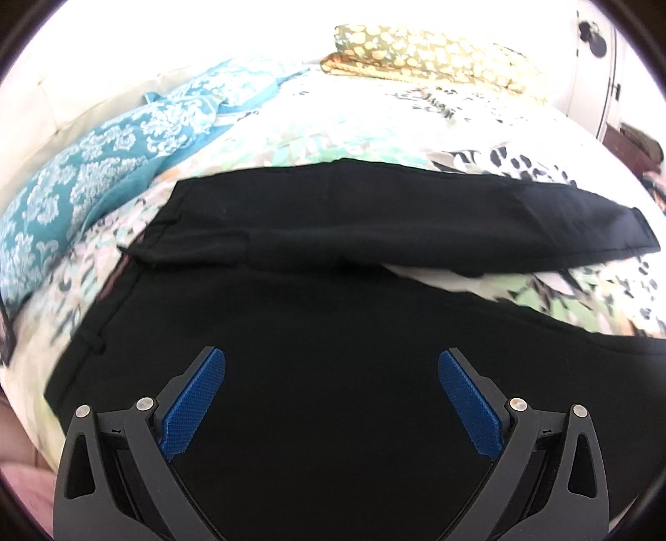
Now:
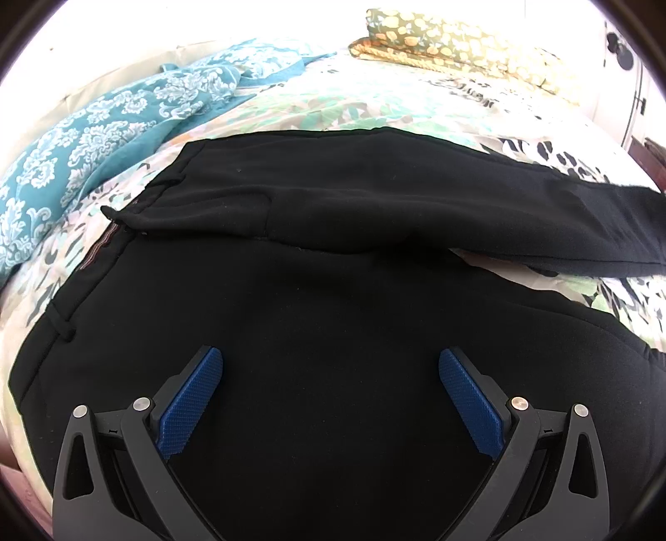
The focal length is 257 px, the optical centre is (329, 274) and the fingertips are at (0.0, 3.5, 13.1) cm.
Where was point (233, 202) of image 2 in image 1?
[222, 239]
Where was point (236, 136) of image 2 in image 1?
[219, 174]
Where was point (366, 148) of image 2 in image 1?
[327, 180]
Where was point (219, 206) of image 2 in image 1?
[211, 243]
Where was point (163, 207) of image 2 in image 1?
[167, 244]
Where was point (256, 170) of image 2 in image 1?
[238, 209]
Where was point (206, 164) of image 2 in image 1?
[196, 203]
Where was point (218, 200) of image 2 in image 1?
[210, 238]
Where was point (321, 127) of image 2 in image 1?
[290, 161]
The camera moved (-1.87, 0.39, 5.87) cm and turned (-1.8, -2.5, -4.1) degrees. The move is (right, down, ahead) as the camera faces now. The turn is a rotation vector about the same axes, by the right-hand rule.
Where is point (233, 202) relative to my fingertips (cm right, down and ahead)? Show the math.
In image 1: (222, 239)
Lens distortion: too large to triangulate
Estimated depth ≈ 13.8 cm
Right of the camera ≈ -5.6 cm
Down from the camera ≈ -4.2 cm
From the fingertips = (right, down, depth) - fingertips = (-5.6, -4.2, 13.8) - (0.0, 3.5, 13.1) = (-5.6, -7.7, 0.7) cm
If I closed now, would that point be between the fingertips? no
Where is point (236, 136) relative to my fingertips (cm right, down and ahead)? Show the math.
In image 1: (219, 174)
Lens distortion: too large to triangulate
Estimated depth ≈ 26.0 cm
Right of the camera ≈ -11.2 cm
Down from the camera ≈ -16.6 cm
From the fingertips = (right, down, depth) - fingertips = (-11.2, -16.6, 26.0) - (0.0, 3.5, 13.1) = (-11.2, -20.1, 12.9) cm
If I closed now, would that point be between the fingertips? no
